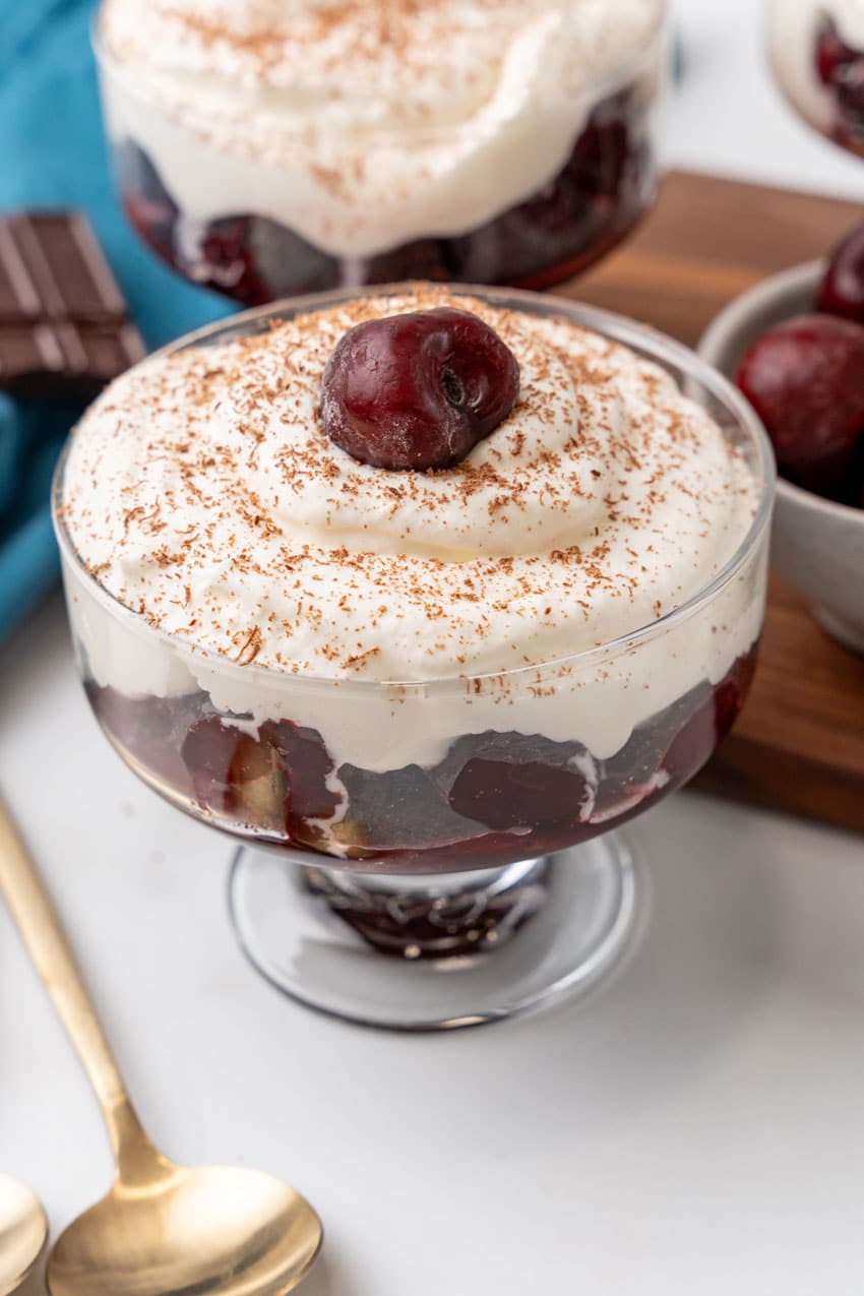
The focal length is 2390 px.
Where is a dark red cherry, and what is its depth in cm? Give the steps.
Position in the image: (417, 387)
Edge pixels: (321, 414), (515, 364)
Size in pixels = sqrt((515 - 321)**2 + (414 - 364)**2) = 200 px
Physical size ~ 2.5 cm
Distance = focal length * physical size / size in pixels = 2390 * 2.5 / 200 = 29.9 cm
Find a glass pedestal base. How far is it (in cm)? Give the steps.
Position in the image: (435, 934)
Edge pixels: (241, 942), (629, 927)
Size in pixels = sqrt((629 - 241)**2 + (942 - 927)**2) = 388 px
Physical size ~ 5.7 cm
Distance = focal length * physical size / size in pixels = 2390 * 5.7 / 388 = 35.1 cm
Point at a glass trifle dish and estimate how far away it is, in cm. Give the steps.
Position in the image: (419, 626)
Edge pixels: (387, 289), (454, 1021)
Size in pixels = sqrt((454 - 387)**2 + (1021 - 289)**2) = 735 px
Physical size ~ 9.3 cm
Distance = focal length * physical size / size in pixels = 2390 * 9.3 / 735 = 30.2 cm
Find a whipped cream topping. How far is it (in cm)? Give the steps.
Position in the image: (385, 541)
Edge pixels: (64, 504), (753, 509)
Size in pixels = sqrt((753 - 64)**2 + (509 - 504)**2) = 689 px
Physical size ~ 8.7 cm
Distance = focal length * physical size / size in pixels = 2390 * 8.7 / 689 = 30.2 cm
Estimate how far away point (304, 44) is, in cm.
39.7
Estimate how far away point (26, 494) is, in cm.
43.2
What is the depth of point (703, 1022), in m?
0.335
